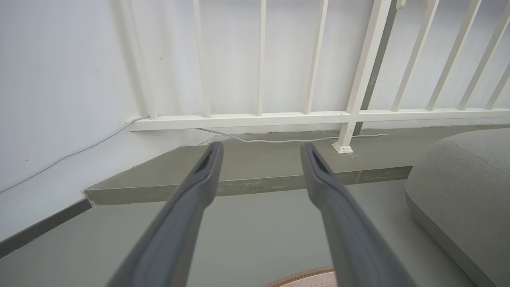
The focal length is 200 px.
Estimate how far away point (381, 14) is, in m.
0.628
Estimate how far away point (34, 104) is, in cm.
47.8
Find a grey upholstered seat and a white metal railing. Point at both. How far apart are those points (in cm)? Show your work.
Grey upholstered seat: pixel (457, 184), depth ≈ 46.9 cm
White metal railing: pixel (346, 116), depth ≈ 79.8 cm
Gap across the image ≈ 24.7 cm
Depth gap = 79.8 - 46.9 = 32.9 cm
Total distance = sqrt(gap across the image^2 + depth gap^2) = sqrt(24.7^2 + 32.9^2) = 41.1 cm
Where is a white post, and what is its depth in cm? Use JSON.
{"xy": [371, 42], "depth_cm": 67.0}
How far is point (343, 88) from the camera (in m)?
1.006
